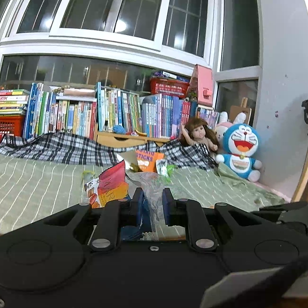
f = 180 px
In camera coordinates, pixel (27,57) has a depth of 78.7 cm.
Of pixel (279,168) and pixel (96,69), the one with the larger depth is pixel (96,69).
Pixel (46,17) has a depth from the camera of 74.8 cm.
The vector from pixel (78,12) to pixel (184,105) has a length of 89.9 cm.
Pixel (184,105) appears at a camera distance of 95.9 cm.
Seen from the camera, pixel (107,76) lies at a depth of 103.3 cm.
